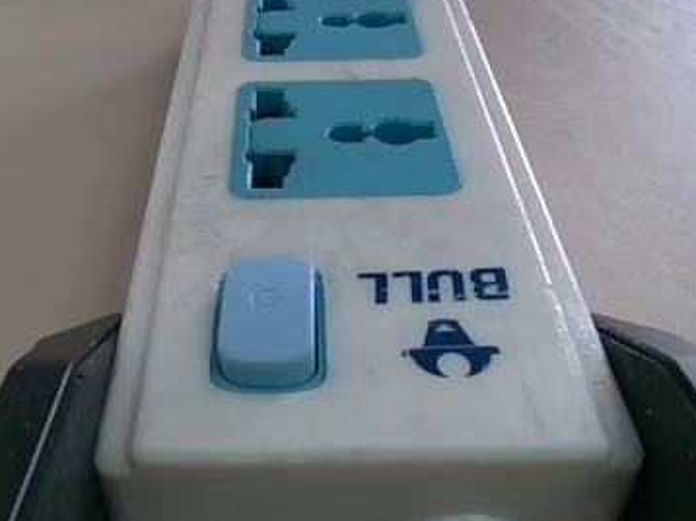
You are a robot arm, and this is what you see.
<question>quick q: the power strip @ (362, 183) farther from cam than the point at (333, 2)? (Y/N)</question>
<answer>N</answer>
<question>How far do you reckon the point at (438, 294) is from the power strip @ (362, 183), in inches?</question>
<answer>1.0 inches</answer>
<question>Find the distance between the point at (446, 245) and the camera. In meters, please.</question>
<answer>0.101 meters</answer>
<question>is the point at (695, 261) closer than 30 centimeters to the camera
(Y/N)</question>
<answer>Y</answer>
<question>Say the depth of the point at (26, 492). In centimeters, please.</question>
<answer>6.2 centimeters</answer>
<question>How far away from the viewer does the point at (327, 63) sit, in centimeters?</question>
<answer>13.9 centimeters</answer>
